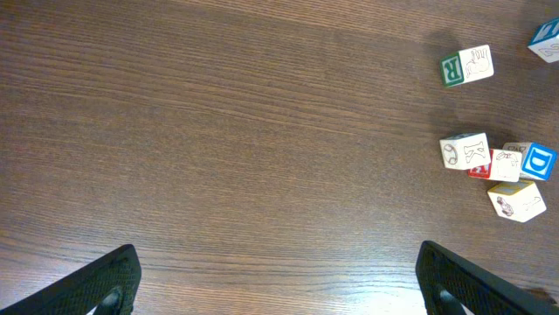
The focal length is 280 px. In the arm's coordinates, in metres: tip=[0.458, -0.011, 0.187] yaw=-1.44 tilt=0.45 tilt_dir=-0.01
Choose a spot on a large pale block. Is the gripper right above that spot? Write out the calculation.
Large pale block: at (517, 200)
Where the gripper would land: (266, 189)
Offset right in the image ≈ 0.247 m
Offset up in the image ≈ -0.008 m
Image right, in the arm's axes = (cos(yaw), sin(yaw)) = (cos(-1.44), sin(-1.44)) = (0.130, -0.991)
Image up, in the arm's axes = (-sin(yaw), cos(yaw)) = (0.991, 0.130)
Move = offset right * image right + offset up * image up = 0.247 * (0.130, -0.991) + (-0.008) * (0.991, 0.130) = (0.024, -0.246) m
New position = tip + move = (0.458, -0.011) + (0.024, -0.246) = (0.482, -0.257) m
Distance to move = sqrt(0.024^2 + (-0.246)^2) = 0.247 m
Lined up (within 0.02 m)? 0.247 >= 0.02, so no
